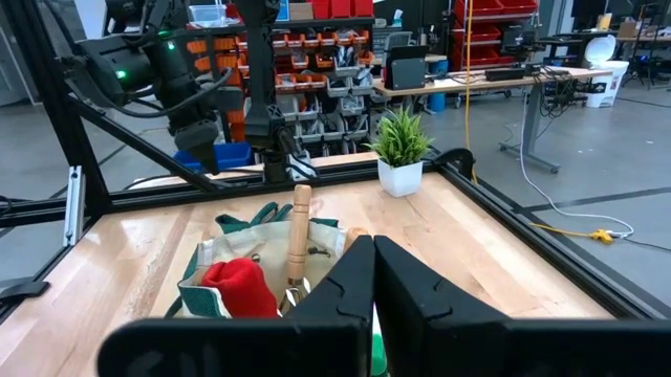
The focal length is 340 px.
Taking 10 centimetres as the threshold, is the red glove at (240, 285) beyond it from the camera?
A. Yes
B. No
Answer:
A. Yes
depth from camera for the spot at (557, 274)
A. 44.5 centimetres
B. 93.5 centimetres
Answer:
A. 44.5 centimetres
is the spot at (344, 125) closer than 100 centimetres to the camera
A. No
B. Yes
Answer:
A. No
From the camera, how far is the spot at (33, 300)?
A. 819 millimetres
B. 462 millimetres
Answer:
B. 462 millimetres
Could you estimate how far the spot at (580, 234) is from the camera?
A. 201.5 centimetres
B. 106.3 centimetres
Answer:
A. 201.5 centimetres
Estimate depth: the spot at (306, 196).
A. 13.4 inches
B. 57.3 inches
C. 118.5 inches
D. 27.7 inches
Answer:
A. 13.4 inches
